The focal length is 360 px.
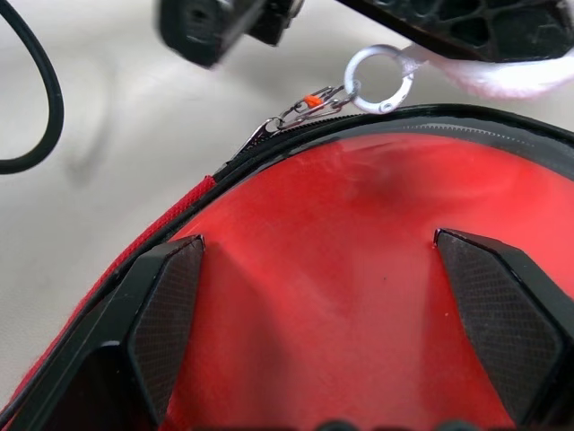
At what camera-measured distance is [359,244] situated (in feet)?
0.349

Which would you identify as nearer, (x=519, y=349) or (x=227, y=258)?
(x=519, y=349)

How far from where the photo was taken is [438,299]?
0.096m

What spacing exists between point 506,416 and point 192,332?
0.251 feet

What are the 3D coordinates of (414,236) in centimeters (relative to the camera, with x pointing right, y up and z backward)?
(4.0, -0.6, -10.7)

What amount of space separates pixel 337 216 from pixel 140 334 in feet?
0.222

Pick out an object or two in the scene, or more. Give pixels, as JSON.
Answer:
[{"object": "metal ring", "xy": [380, 78]}]

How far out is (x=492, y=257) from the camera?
0.249 ft

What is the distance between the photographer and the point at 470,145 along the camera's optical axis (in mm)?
122

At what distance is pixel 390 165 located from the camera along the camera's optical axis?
0.120 meters

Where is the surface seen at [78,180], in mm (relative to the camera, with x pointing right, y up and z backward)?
(-84, 15, -144)

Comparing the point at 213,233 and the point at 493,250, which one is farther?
the point at 213,233

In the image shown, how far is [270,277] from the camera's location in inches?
3.98

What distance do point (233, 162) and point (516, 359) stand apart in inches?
3.83

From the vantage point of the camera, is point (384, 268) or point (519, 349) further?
point (384, 268)

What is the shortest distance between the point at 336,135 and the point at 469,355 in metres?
0.080

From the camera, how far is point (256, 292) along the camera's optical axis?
9.9cm

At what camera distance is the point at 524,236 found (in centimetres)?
10.6
